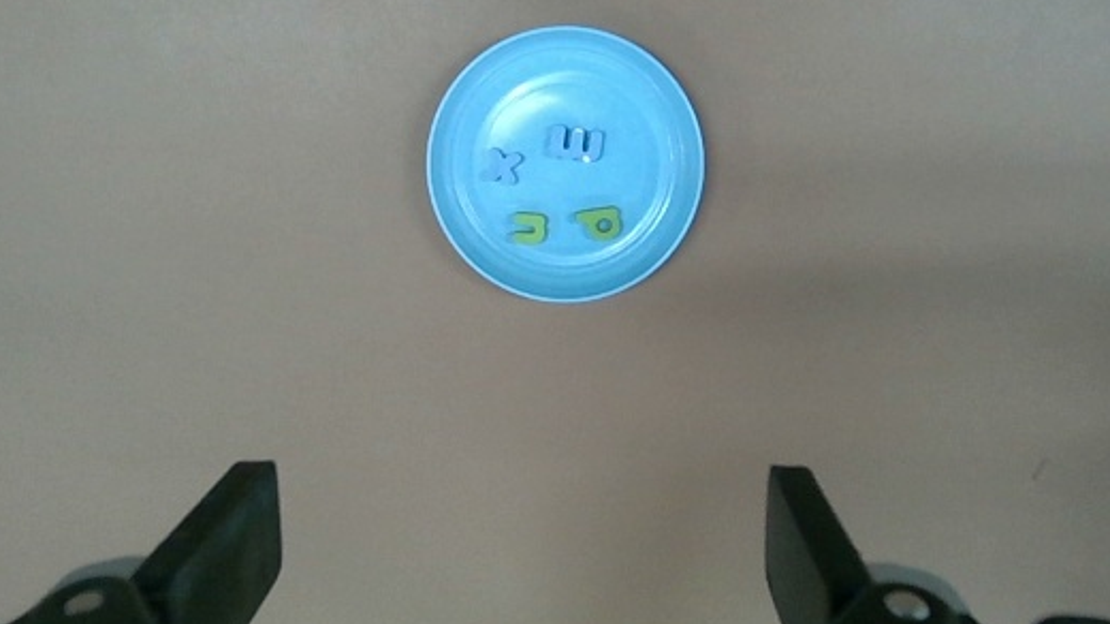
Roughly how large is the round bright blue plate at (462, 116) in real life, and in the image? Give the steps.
Actual size ≈ 20.0 cm
Edges: (427, 164), (705, 164)
Size in pixels = 705 - 427 = 278 px
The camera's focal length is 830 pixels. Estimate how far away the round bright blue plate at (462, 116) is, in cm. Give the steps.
Distance from the camera = focal length * actual size / size in pixels = 830 * 20.0 / 278 = 59.7 cm
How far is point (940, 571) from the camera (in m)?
0.668
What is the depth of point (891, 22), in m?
0.607
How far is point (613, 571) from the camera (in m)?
0.666
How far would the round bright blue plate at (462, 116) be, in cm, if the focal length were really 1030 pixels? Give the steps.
Distance from the camera = focal length * actual size / size in pixels = 1030 * 20.0 / 278 = 74.1 cm
